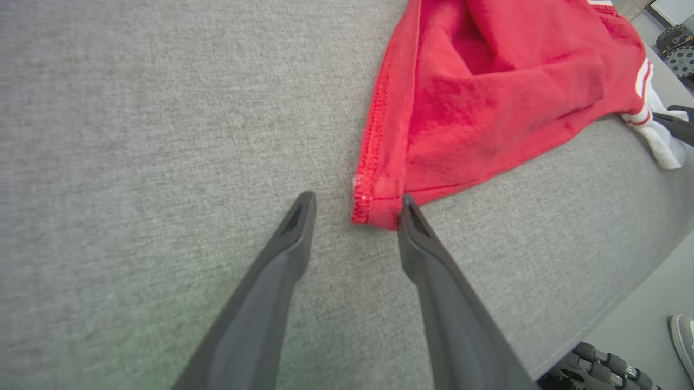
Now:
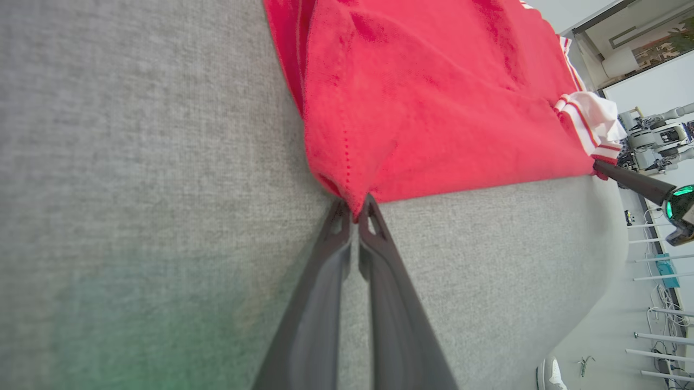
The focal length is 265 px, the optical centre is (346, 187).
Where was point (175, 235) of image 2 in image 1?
[60, 175]
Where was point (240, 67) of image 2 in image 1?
[117, 42]
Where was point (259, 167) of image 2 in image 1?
[137, 112]
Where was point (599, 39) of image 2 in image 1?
out of view
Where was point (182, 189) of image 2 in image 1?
[66, 140]
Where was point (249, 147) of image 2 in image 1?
[126, 99]
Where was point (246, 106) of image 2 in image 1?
[123, 69]
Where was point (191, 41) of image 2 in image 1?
[73, 35]
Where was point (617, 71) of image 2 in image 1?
out of view
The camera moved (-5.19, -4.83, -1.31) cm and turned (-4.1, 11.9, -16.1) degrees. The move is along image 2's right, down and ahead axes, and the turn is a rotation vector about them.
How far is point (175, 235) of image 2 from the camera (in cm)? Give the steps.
Same point in image 1: (60, 175)
Lens distortion: too large to triangulate
Depth by eye ≈ 7.0 cm
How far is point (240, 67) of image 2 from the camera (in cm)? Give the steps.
Same point in image 1: (117, 42)
Lens distortion: too large to triangulate
Depth by eye ≈ 8.8 cm
